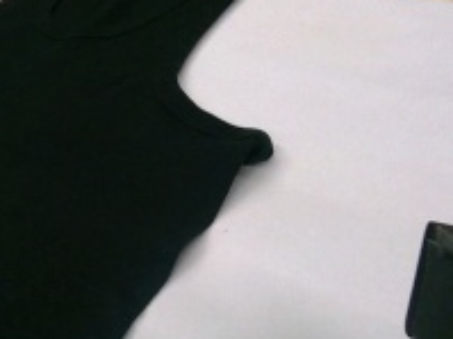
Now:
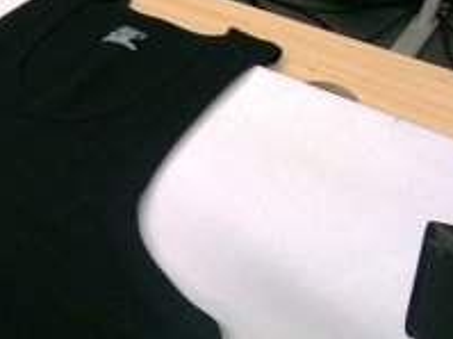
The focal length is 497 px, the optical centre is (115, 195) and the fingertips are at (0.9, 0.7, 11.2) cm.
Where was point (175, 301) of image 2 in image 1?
[221, 127]
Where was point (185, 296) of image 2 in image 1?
[229, 123]
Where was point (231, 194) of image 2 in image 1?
[257, 61]
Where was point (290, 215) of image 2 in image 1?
[311, 66]
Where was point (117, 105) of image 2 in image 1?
[143, 21]
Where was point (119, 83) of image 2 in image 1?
[141, 7]
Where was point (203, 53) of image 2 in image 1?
out of view
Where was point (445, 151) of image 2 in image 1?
[439, 8]
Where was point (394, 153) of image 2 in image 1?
[394, 16]
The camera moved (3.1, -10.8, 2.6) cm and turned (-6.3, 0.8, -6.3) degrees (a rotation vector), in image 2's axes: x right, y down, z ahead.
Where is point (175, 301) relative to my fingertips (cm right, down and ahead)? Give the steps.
Same point in image 1: (221, 127)
Lens distortion: small
Corrected for the turn = (221, 127) rotated by (6.3, -0.8, 6.3) degrees = (226, 83)
Disparity in y = 83 - 301 = -218 px
Pixels from centre = 83 - 195 = -112 px
Depth = (focal length * move down - pixels from centre * move ahead) / disparity = (497 * (-10.8) - (-112) * 2.6) / (-218) = (-5367.6 - (-291.2)) / (-218) = -5076.4 / (-218) = 23.3 cm
Right of the camera = (x - centre x) * depth / focal length = (175 - 115) * 23.3 / 497 = 2.8 cm
Down from the camera = (y - centre y) * depth / focal length = (301 - 195) * 23.3 / 497 = 5.0 cm
From the fingertips = (right, down, depth) - fingertips = (2.8, 5.0, 23.3) - (0.9, 0.7, 11.2) = (1.9, 4.3, 12.1) cm
Between the fingers? no
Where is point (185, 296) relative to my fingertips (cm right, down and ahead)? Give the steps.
Same point in image 1: (229, 123)
Lens distortion: small
Corrected for the turn = (229, 123) rotated by (6.3, -0.8, 6.3) degrees = (234, 79)
Disparity in y = 79 - 296 = -217 px
Pixels from centre = 79 - 195 = -116 px
Depth = (focal length * move down - pixels from centre * move ahead) / disparity = (497 * (-10.8) - (-116) * 2.6) / (-217) = (-5367.6 - (-301.6)) / (-217) = -5066 / (-217) = 23.3 cm
Right of the camera = (x - centre x) * depth / focal length = (185 - 115) * 23.3 / 497 = 3.3 cm
Down from the camera = (y - centre y) * depth / focal length = (296 - 195) * 23.3 / 497 = 4.7 cm
From the fingertips = (right, down, depth) - fingertips = (3.3, 4.7, 23.3) - (0.9, 0.7, 11.2) = (2.4, 4.0, 12.1) cm
Between the fingers? no
